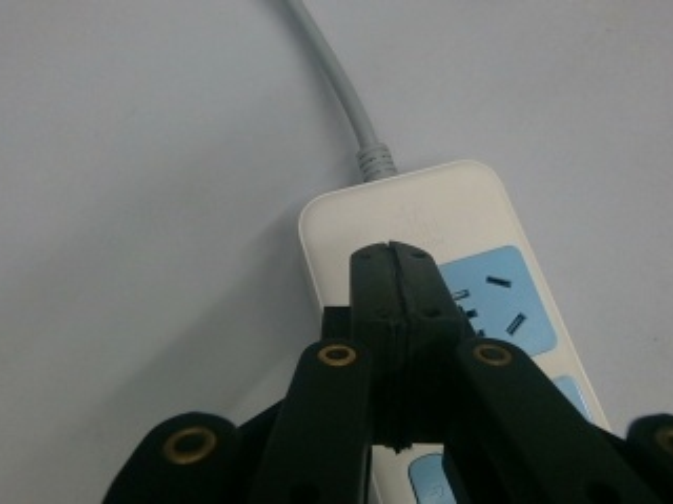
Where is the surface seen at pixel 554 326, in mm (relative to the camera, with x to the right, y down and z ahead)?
(67, 23, 140)

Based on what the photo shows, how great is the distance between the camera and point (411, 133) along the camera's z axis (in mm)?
190

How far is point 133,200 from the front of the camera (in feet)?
0.567

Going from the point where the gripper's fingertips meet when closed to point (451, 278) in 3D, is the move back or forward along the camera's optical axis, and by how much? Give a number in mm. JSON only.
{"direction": "forward", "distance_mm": 28}

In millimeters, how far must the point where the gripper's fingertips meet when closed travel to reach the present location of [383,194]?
44

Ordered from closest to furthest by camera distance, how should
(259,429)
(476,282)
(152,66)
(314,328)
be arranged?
(259,429), (476,282), (314,328), (152,66)

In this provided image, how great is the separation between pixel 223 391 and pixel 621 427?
14.1 centimetres

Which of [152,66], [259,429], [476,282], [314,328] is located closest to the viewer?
[259,429]

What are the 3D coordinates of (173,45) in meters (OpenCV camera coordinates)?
(-0.069, -0.088, 0.195)

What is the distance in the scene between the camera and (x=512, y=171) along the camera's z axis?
187 mm

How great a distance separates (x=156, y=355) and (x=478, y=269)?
4.37 inches

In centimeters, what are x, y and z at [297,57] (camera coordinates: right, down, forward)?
(-1.7, -8.4, 19.6)

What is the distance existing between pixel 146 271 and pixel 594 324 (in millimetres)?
167

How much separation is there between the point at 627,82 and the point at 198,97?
190mm

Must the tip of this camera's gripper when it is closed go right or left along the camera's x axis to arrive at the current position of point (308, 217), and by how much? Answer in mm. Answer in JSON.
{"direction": "left", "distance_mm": 21}

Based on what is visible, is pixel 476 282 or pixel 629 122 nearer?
pixel 476 282

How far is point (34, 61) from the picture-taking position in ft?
0.619

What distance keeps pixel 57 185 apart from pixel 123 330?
63mm

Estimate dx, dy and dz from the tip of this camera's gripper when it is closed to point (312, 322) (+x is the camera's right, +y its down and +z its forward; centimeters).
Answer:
(-2.0, 1.7, 4.9)

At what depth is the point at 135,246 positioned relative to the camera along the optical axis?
16.8 centimetres

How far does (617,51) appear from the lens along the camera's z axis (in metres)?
0.208

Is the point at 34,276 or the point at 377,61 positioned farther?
the point at 377,61

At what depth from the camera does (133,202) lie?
173mm

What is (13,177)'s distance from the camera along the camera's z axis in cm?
17.3

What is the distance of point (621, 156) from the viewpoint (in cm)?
19.2

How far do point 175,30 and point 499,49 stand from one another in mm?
144
